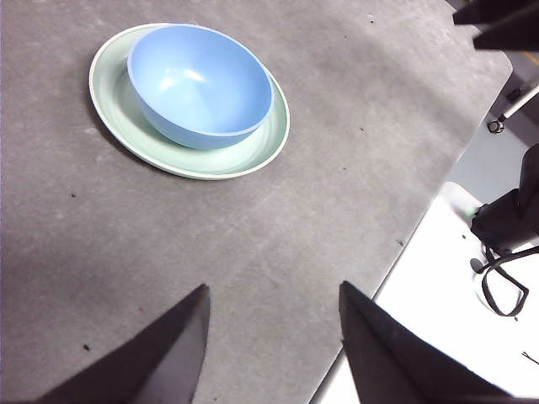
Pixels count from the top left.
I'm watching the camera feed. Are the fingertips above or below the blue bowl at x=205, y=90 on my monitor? Below.
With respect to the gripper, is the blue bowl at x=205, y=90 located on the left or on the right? Left.
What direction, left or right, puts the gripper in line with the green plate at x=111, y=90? Left.
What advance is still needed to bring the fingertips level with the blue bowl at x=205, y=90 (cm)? 33.7 cm.
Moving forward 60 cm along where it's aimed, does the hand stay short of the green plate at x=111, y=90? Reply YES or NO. NO.
